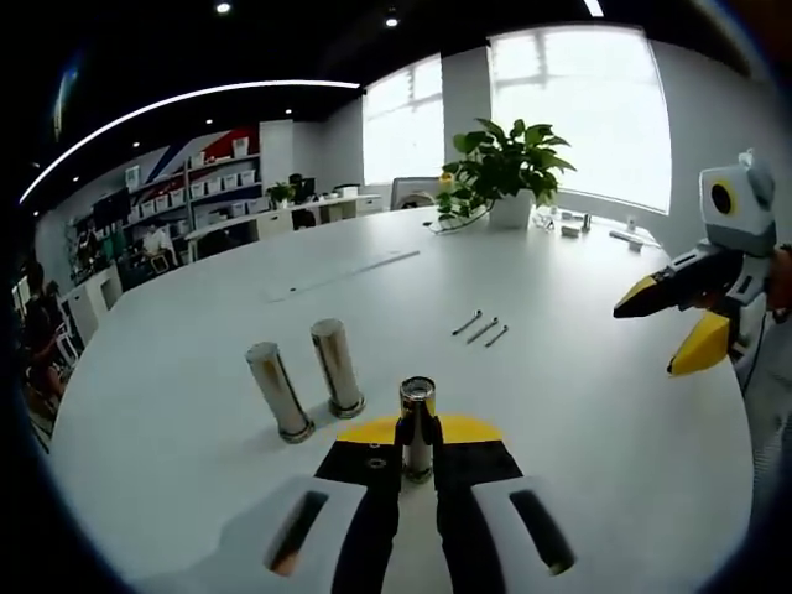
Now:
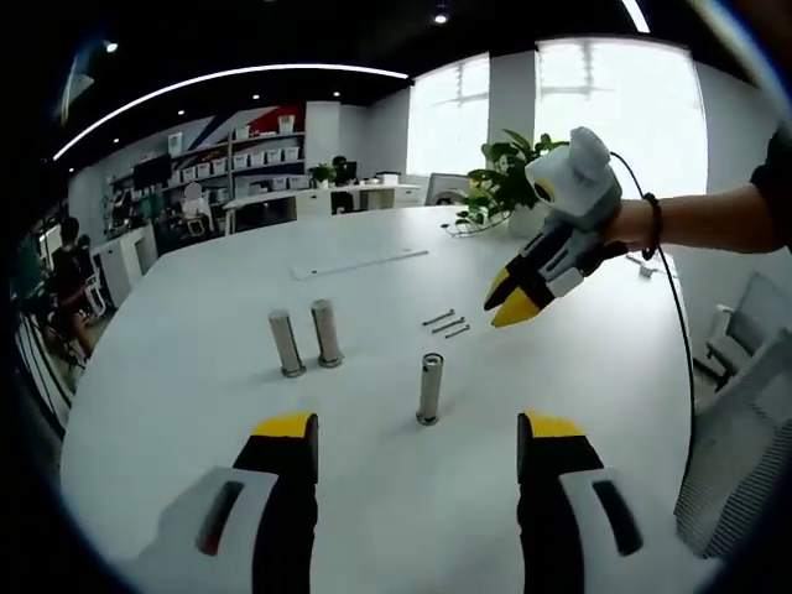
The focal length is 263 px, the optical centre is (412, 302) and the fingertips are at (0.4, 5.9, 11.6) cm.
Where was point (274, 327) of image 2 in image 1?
[256, 371]
